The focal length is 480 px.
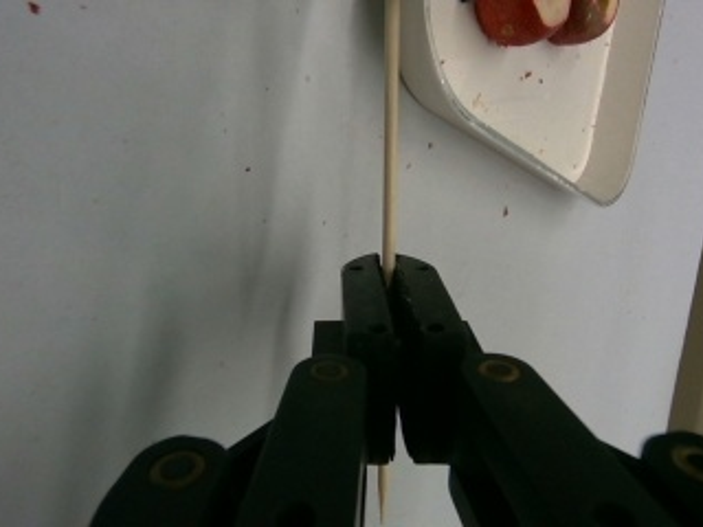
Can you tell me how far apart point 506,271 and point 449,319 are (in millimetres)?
120

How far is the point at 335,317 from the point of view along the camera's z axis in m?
0.13

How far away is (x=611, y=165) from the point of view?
0.700 ft

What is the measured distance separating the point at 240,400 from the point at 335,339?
4.2 centimetres

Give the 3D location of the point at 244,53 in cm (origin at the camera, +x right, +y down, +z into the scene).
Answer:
(-2.3, -4.6, 10.5)

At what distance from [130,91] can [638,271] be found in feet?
0.96

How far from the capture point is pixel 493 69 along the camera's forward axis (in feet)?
0.53

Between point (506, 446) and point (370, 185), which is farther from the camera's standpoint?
point (370, 185)

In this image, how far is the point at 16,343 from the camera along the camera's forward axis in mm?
82

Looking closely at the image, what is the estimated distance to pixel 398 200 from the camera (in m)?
0.14

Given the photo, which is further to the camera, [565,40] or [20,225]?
[565,40]

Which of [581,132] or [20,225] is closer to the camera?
[20,225]

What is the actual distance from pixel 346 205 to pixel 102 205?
6.1 centimetres

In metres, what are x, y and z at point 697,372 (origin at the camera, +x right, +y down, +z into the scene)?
(0.979, 0.307, 1.355)

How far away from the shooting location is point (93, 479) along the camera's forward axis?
0.09 metres

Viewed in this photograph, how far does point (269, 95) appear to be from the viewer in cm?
11.0

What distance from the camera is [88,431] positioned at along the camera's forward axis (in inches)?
3.60
